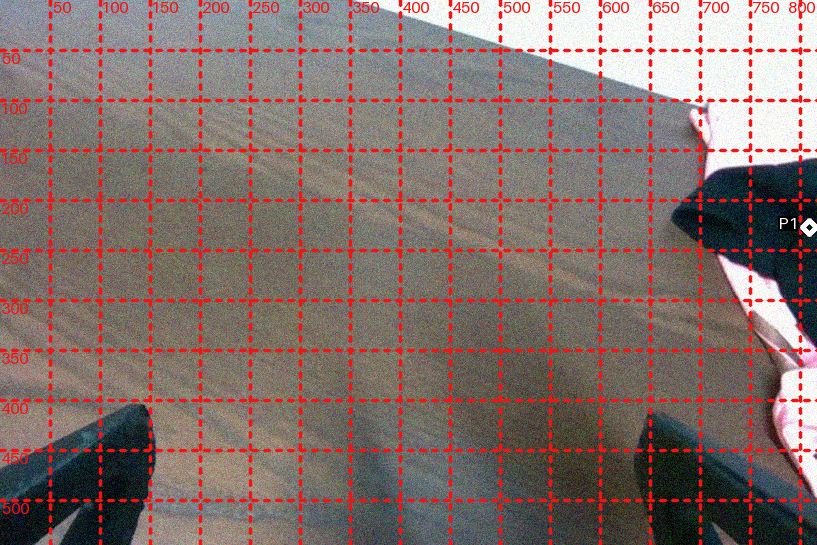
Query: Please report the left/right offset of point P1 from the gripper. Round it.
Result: Right by 28 cm.
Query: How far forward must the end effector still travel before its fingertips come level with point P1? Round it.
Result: 25 cm.
